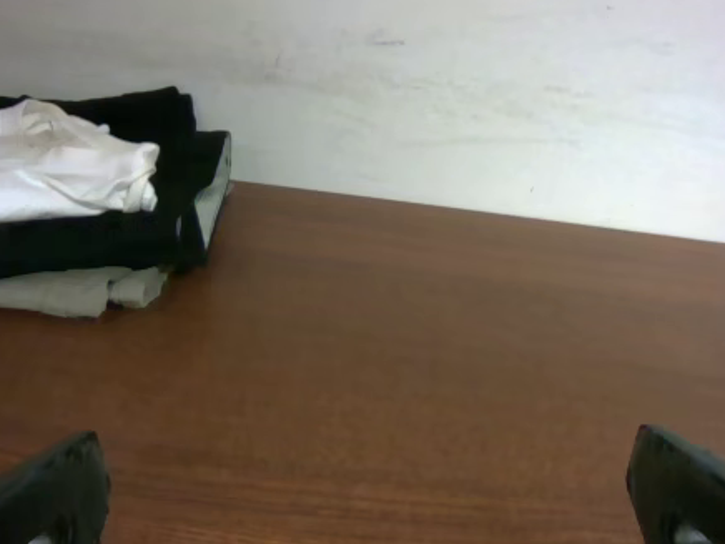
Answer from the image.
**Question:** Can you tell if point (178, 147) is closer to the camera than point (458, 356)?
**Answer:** no

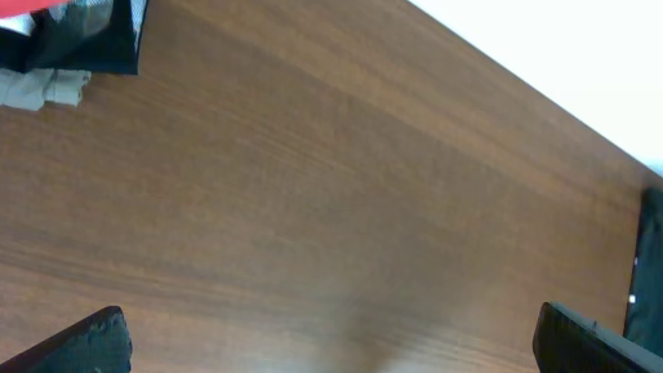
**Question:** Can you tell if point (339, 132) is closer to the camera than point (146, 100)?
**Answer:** no

